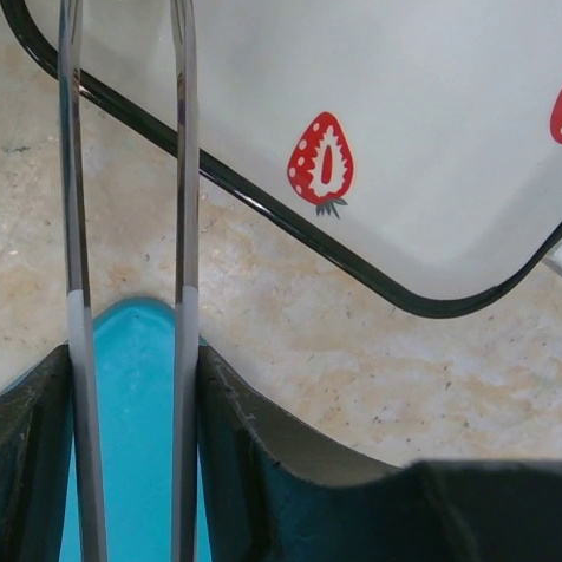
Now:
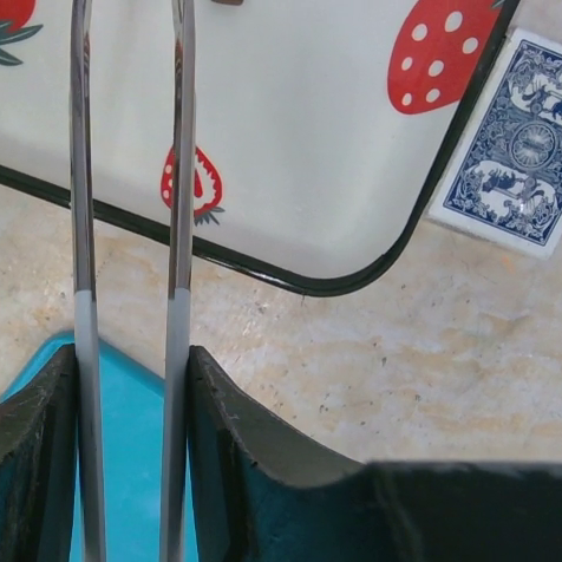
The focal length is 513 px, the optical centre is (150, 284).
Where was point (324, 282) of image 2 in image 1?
[429, 302]
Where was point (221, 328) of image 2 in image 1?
[304, 325]
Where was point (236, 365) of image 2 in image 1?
[307, 364]
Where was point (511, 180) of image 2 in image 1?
out of view
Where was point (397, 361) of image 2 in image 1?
[459, 388]
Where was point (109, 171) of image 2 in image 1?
[237, 132]
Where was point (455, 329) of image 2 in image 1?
[522, 368]
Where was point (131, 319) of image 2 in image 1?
[214, 297]
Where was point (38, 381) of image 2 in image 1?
on the gripper
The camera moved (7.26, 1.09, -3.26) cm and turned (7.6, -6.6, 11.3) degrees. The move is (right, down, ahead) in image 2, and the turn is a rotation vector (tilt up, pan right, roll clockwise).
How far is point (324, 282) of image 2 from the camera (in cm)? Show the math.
In image 1: (429, 302)
Lens distortion: small
Corrected for the turn = (429, 302) rotated by (-7.6, 6.6, -11.3) degrees = (518, 308)
Parallax in x = 518 - 324 = 194 px
Pixels from centre = 518 - 150 = 368 px
Depth = (focal length * move right - pixels from centre * move ahead) / parallax = (513 * 7.26 - 368 * (-3.26)) / 194 = (3724.38 - (-1199.68)) / 194 = 4924.06 / 194 = 25.4 cm
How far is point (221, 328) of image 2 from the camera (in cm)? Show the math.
In image 1: (304, 325)
Lens distortion: small
Corrected for the turn = (304, 325) rotated by (-7.6, 6.6, -11.3) degrees = (386, 358)
Parallax in x = 386 - 221 = 165 px
Pixels from centre = 386 - 150 = 236 px
Depth = (focal length * move right - pixels from centre * move ahead) / parallax = (513 * 7.26 - 236 * (-3.26)) / 165 = (3724.38 - (-769.36)) / 165 = 4493.74 / 165 = 27.2 cm
